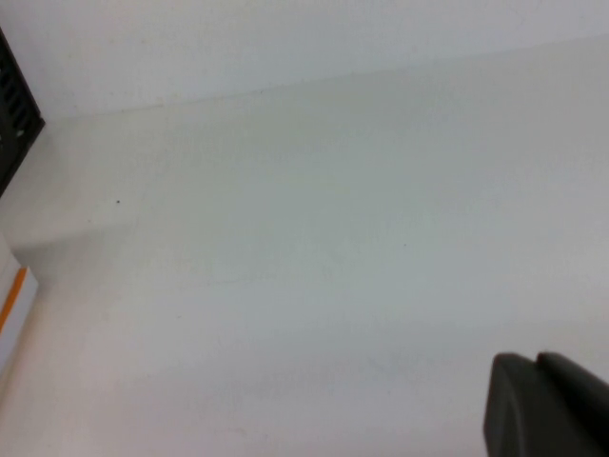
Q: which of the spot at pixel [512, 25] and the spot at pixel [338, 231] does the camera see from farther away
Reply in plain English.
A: For the spot at pixel [512, 25] versus the spot at pixel [338, 231], the deeper object is the spot at pixel [512, 25].
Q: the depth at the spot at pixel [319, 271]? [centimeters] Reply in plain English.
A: Relative to the camera, the spot at pixel [319, 271] sits at a depth of 37.2 cm.
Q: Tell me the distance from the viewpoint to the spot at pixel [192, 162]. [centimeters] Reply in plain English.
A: The range from the camera to the spot at pixel [192, 162] is 50.2 cm.
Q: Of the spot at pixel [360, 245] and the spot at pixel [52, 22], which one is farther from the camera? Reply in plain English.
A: Ranking the spot at pixel [52, 22] and the spot at pixel [360, 245] by depth, the farther comes out as the spot at pixel [52, 22].
